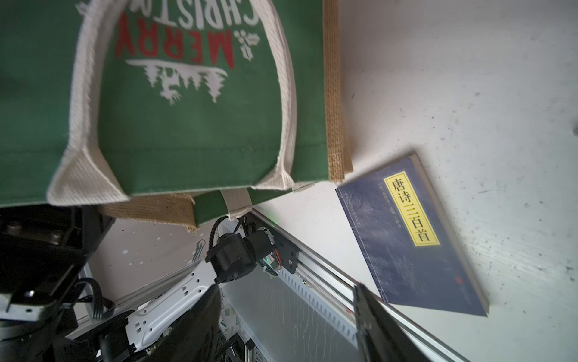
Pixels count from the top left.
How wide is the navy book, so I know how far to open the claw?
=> about 13.2 centimetres
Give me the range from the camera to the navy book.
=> about 27.1 centimetres
